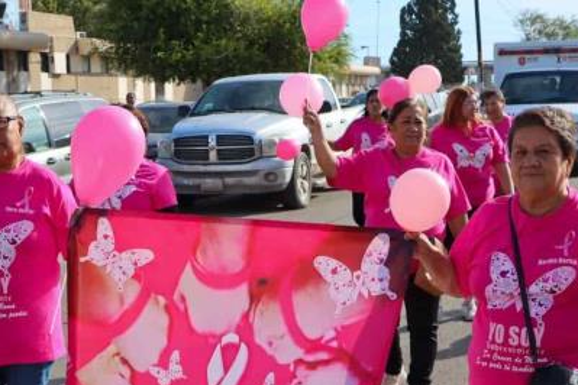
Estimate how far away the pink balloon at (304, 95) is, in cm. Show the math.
Edge pixels: (279, 95), (324, 95)
Physical span ≈ 22.5 cm
Apparent span = 324 - 279 = 45 px
Focal length ≈ 980 px
Distance from the camera = focal length * physical span / apparent span = 980 * 22.5 / 45 = 490.0 cm
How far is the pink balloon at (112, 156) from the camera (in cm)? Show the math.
Edge pixels: (101, 106), (101, 205)
Physical span ≈ 37.3 cm
Apparent span = 205 - 106 = 99 px
Distance from the camera = focal length * physical span / apparent span = 980 * 37.3 / 99 = 369.2 cm
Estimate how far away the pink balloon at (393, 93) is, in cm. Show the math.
Edge pixels: (379, 99), (408, 83)
Physical span ≈ 21.0 cm
Apparent span = sqrt((408 - 379)^2 + (99 - 83)^2) = 33 px
Distance from the camera = focal length * physical span / apparent span = 980 * 21.0 / 33 = 623.6 cm
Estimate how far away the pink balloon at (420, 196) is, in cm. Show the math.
Edge pixels: (419, 168), (419, 232)
Physical span ≈ 20.3 cm
Apparent span = 232 - 168 = 64 px
Distance from the camera = focal length * physical span / apparent span = 980 * 20.3 / 64 = 310.8 cm
